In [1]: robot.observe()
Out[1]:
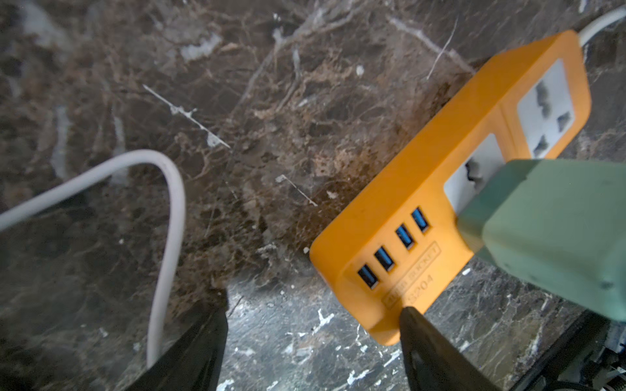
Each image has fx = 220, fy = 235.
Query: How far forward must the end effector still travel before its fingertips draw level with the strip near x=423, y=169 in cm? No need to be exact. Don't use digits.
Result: Three centimetres
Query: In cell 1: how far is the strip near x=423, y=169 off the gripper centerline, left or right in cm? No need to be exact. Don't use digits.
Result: Five centimetres right
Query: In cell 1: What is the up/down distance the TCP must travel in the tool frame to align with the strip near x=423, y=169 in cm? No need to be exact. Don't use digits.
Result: Five centimetres up
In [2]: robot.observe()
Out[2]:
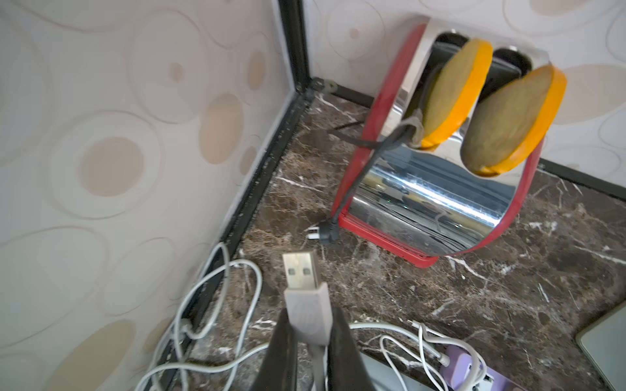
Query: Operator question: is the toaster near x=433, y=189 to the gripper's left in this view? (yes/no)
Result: No
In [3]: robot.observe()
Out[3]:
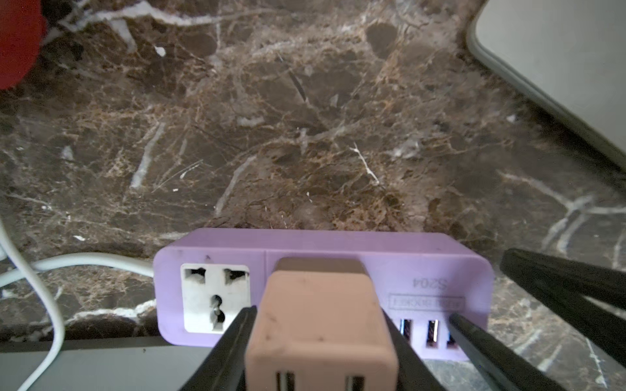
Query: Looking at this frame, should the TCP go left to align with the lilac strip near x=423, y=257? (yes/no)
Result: No
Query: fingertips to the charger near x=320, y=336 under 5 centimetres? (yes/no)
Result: Yes
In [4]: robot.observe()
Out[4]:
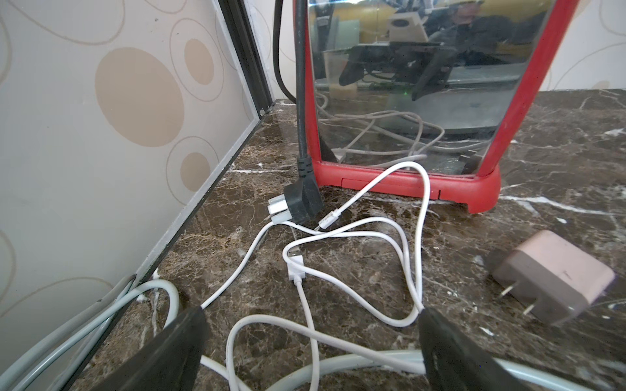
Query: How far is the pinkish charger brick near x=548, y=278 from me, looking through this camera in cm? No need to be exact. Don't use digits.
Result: Fourteen centimetres
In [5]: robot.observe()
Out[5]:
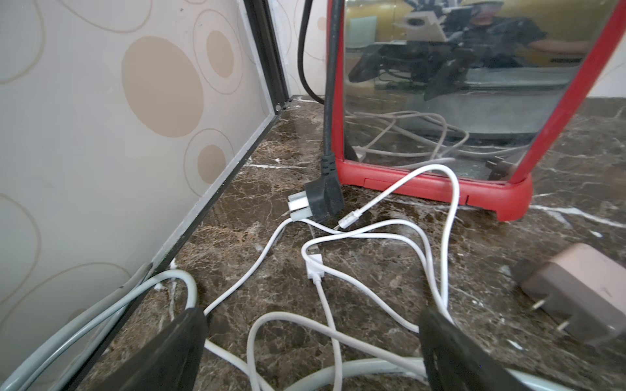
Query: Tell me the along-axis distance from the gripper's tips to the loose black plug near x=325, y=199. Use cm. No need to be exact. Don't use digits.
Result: Eleven centimetres
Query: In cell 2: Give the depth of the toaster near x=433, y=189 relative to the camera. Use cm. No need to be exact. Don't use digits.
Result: Twenty-three centimetres
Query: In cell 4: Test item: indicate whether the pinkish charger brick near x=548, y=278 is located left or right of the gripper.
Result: Right
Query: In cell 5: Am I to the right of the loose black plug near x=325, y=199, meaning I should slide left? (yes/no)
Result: No
